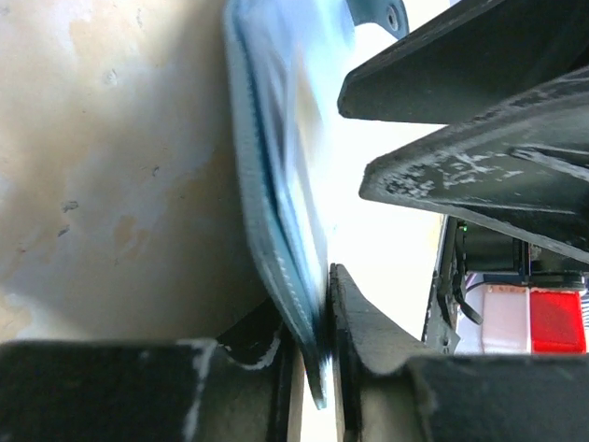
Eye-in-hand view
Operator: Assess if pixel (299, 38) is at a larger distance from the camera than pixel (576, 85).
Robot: yep
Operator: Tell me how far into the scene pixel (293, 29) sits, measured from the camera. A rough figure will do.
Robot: 0.14 m
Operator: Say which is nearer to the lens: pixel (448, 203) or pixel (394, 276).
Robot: pixel (448, 203)
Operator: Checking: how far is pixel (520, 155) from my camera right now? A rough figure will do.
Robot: 0.09 m
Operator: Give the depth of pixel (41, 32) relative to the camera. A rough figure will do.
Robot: 0.07 m
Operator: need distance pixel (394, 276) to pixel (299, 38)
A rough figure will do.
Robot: 0.17 m
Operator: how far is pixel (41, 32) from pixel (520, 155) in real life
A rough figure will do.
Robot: 0.10 m
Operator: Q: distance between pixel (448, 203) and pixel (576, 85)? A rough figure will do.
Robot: 0.04 m
